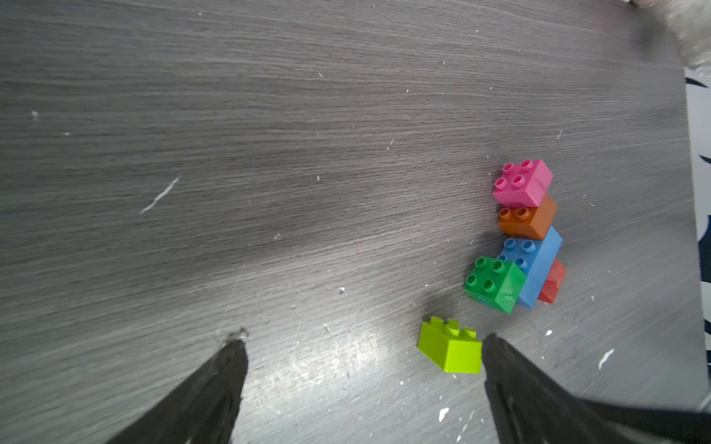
- The spot at pixel 187,223 is less than 6cm from camera, true?
= no
- What's the 3D distance the joined lego located at 539,261 to the spot at pixel 376,397 in centimetres? Just the number.
= 15.5
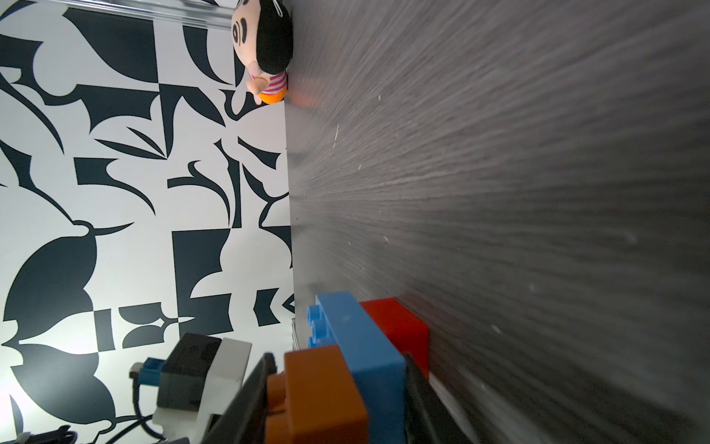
- The red brick located at 399,327 is less than 5.4cm from camera, true?
= no
- What's the 3D distance the orange-brown brick located at 315,392 to the spot at pixel 392,403 in centimetres? Just the number.
= 2.7
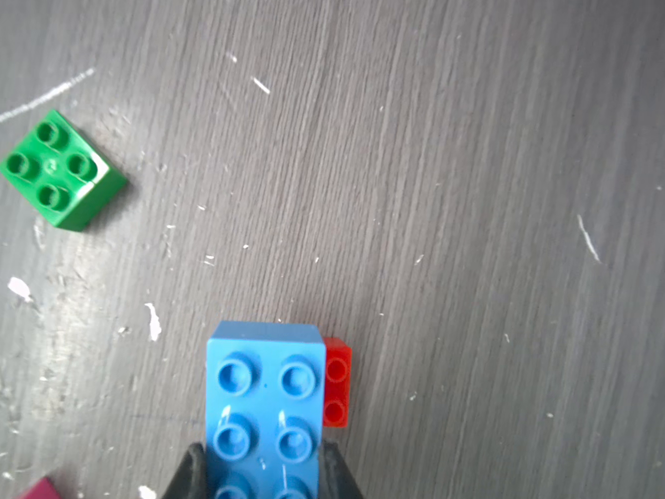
- The red brick located at 338,381 is less than 8cm from camera, true?
= no
- What's the 3D distance the blue brick located at 264,408 to the red brick located at 338,381 in centimetres? Just the number.
= 5.7
